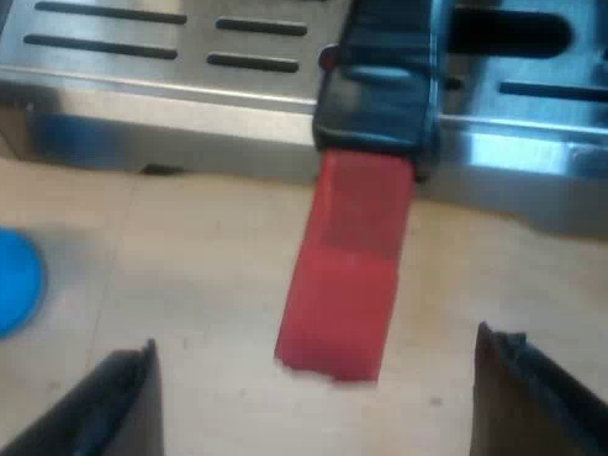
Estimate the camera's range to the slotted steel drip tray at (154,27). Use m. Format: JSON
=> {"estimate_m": 0.298}
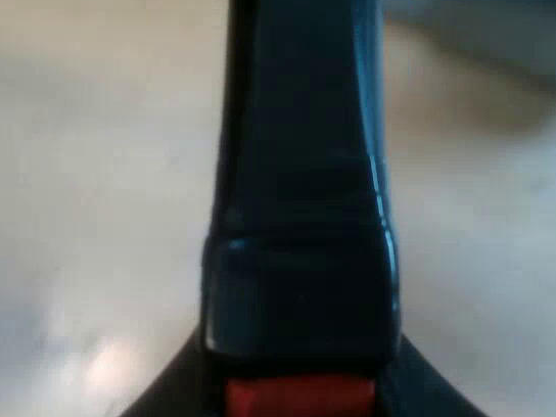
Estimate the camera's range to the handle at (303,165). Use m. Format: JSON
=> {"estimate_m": 0.086}
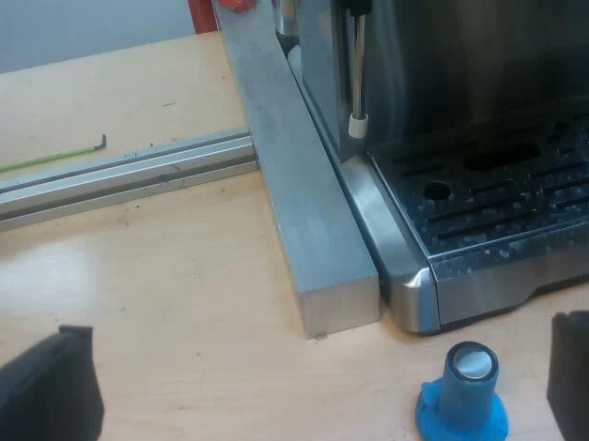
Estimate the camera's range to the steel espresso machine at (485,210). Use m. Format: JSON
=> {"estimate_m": 0.366}
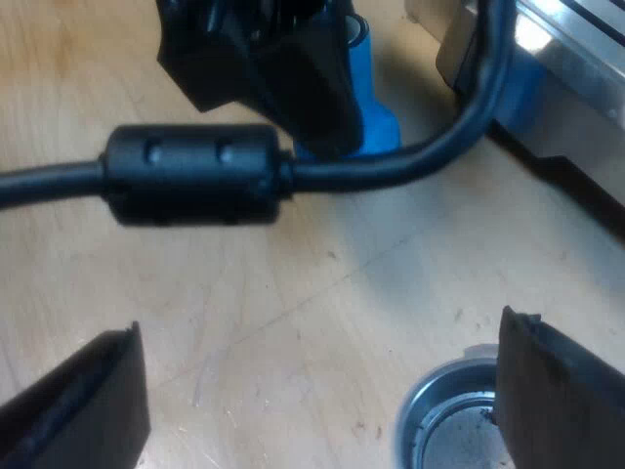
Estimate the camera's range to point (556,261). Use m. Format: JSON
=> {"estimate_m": 0.244}
